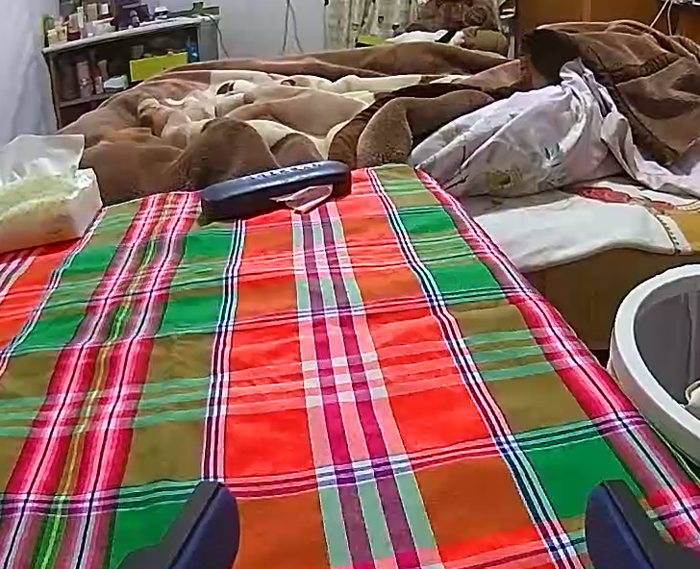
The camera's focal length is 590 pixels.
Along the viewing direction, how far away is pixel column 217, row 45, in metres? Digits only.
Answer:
2.56
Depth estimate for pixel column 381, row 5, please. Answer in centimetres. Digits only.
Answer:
254
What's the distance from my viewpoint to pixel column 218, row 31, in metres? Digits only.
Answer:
2.54
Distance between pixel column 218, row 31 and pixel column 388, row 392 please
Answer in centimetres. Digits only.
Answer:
264
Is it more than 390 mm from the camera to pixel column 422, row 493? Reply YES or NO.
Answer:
NO
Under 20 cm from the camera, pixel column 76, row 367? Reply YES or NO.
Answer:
NO
